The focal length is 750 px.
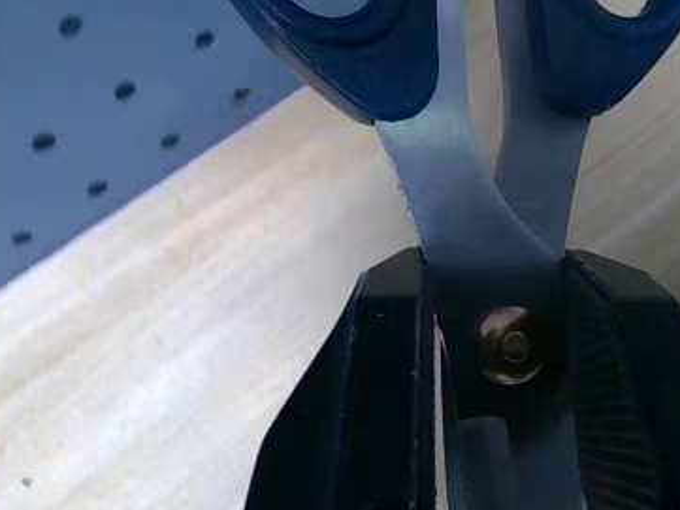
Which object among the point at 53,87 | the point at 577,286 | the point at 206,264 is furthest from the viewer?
the point at 206,264

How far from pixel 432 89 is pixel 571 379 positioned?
0.131 ft

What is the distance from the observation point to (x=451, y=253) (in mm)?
93

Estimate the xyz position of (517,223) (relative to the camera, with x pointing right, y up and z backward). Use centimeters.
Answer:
(2.3, 0.4, -9.3)

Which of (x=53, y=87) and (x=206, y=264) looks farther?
(x=206, y=264)

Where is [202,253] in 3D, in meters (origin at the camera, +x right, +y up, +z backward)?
(-0.040, 0.001, -0.226)

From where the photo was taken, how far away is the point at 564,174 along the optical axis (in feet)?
0.313

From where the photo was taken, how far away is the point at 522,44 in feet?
0.310

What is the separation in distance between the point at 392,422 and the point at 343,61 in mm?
44

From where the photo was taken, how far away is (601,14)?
0.091m

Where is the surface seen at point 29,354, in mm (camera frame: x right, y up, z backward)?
(-89, -29, -229)

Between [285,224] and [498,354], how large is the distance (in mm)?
134

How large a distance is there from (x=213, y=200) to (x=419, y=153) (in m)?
0.149

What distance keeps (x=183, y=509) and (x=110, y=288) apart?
0.070 metres

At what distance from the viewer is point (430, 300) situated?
0.289 ft

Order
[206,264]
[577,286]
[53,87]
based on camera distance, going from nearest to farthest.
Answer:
1. [577,286]
2. [53,87]
3. [206,264]

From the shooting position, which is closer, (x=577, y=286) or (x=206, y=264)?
(x=577, y=286)

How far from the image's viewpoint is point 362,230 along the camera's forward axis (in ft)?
0.703

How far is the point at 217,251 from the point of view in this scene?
0.225 m

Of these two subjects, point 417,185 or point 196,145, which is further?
point 196,145

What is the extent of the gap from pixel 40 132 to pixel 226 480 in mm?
104

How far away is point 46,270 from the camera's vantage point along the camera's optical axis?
0.239 metres

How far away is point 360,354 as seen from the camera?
0.241 ft
